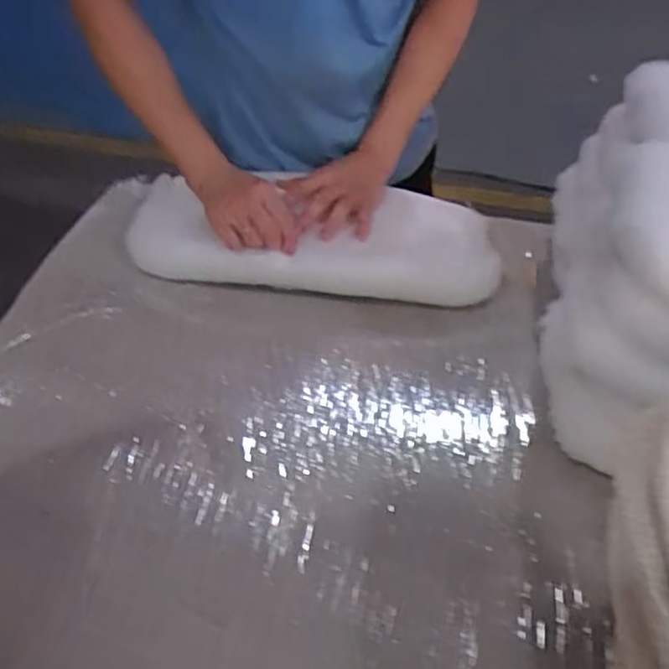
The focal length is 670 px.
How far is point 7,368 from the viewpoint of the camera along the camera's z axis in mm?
740

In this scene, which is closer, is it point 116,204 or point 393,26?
point 393,26

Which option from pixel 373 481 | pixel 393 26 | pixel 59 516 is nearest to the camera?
pixel 59 516

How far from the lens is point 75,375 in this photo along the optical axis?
75.2 centimetres

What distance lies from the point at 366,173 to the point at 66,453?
510 mm

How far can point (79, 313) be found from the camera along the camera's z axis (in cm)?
80.9

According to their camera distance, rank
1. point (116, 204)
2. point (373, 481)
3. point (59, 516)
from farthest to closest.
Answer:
point (116, 204) → point (373, 481) → point (59, 516)

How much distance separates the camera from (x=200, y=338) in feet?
2.673

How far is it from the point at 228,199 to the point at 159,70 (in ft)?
0.586

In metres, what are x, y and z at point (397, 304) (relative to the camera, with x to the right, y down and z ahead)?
(0.080, -0.038, 0.849)

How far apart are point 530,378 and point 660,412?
11.61 inches

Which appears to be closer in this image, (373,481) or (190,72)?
(373,481)

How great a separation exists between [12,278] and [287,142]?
1371mm

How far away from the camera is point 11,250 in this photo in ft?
6.761

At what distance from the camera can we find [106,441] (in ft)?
2.261

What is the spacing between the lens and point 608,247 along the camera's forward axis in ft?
1.993

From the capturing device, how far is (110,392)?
2.452 ft

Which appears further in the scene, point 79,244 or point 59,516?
point 79,244

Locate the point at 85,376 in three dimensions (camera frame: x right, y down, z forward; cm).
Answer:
(-28.1, 4.8, 75.5)

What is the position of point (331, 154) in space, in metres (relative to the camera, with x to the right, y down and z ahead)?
(-0.004, -0.250, 0.934)

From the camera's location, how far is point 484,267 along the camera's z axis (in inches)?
33.25

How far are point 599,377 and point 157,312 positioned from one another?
1.684 ft

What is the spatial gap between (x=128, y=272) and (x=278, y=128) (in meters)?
0.280
